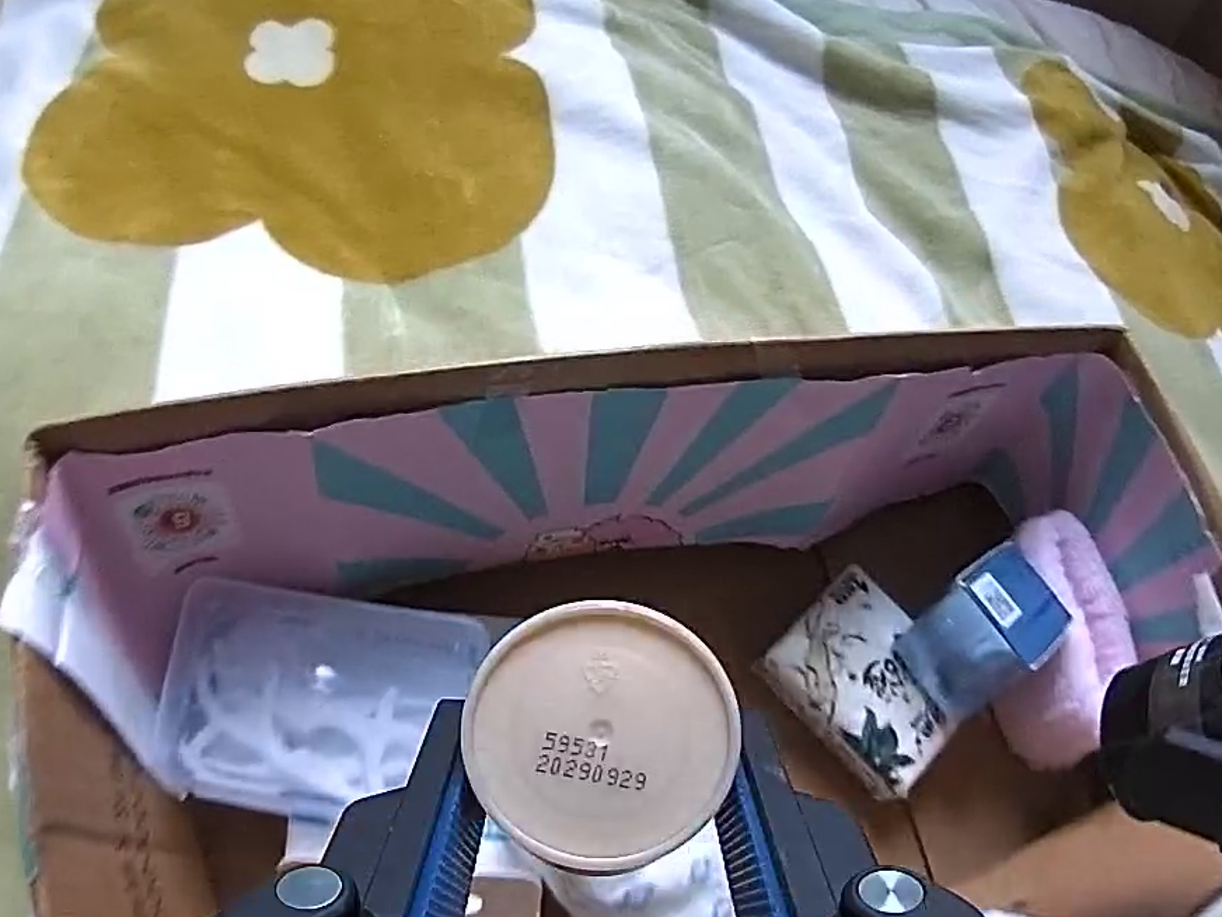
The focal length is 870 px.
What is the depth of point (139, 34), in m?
0.341
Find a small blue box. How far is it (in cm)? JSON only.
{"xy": [1001, 619], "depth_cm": 23.2}
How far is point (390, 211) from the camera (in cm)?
33.0
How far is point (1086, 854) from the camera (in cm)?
21.8
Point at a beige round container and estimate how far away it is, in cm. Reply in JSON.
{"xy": [603, 714], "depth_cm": 10.4}
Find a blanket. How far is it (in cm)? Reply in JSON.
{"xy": [416, 175], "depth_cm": 33.9}
